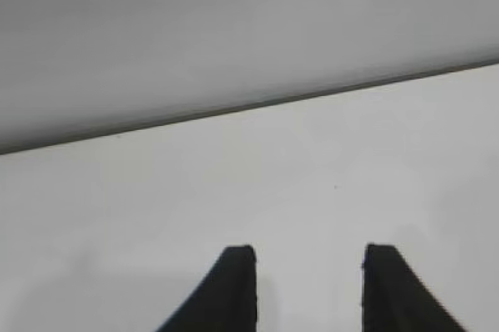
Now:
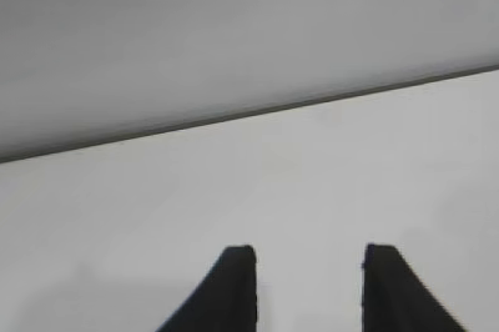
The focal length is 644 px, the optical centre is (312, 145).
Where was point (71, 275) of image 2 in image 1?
[69, 268]
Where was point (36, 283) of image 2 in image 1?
[34, 276]
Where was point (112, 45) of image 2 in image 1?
[111, 36]
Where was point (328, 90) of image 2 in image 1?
[329, 83]
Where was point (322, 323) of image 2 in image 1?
[321, 318]
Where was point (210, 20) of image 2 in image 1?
[209, 11]
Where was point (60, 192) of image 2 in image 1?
[58, 185]
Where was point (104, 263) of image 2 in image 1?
[102, 256]
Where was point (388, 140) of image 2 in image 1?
[389, 134]
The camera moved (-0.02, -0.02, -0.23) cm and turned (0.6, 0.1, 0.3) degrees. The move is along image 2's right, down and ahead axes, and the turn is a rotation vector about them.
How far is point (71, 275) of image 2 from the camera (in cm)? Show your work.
Same point in image 1: (69, 268)
Lens distortion: small
Without the rotation = (69, 268) rotated by (-0.6, -0.1, -0.3) degrees = (68, 276)
Shift in x = 68 − 71 = -3 px, too small to triangulate
Depth by eye ≈ 28.1 cm
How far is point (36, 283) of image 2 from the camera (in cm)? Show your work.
Same point in image 1: (34, 276)
Lens distortion: small
Without the rotation = (34, 276) rotated by (-0.6, -0.1, -0.3) degrees = (33, 285)
Shift in x = 33 − 36 = -3 px, too small to triangulate
Depth by eye ≈ 27.8 cm
